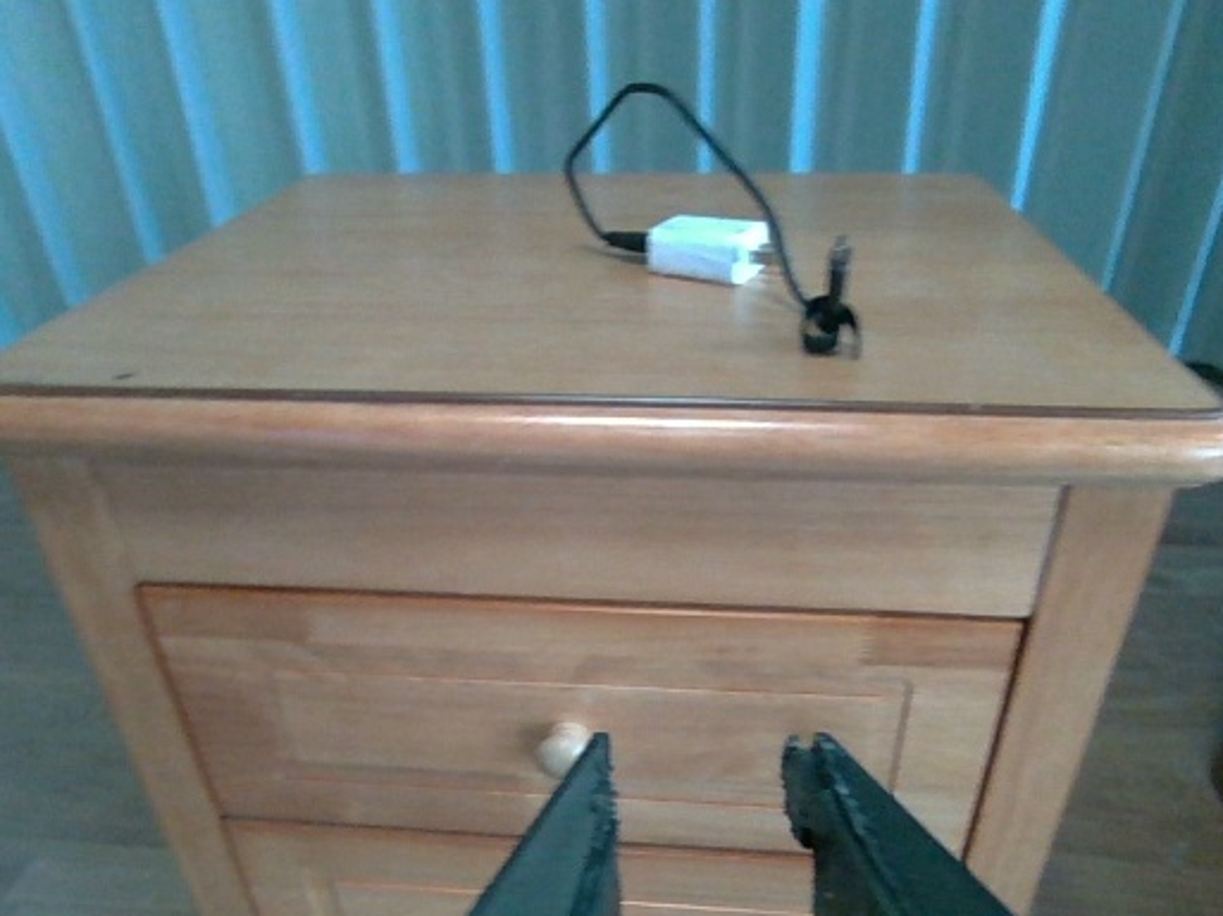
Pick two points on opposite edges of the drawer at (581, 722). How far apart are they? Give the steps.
Physical size ≈ 37.1 cm
Opposite edges: (182, 706), (989, 740)
Apparent size = √((989 − 182)² + (740 − 706)²) = 808 px
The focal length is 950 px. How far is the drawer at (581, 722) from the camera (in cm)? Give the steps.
Depth = focal length × physical size ÷ apparent size = 950 × 37.1 ÷ 808 = 43.6 cm
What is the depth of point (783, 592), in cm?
37.9
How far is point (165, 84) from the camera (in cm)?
131.5
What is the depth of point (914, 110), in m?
1.303
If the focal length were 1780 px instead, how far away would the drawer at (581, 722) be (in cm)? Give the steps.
Depth = focal length × physical size ÷ apparent size = 1780 × 37.1 ÷ 808 = 81.7 cm
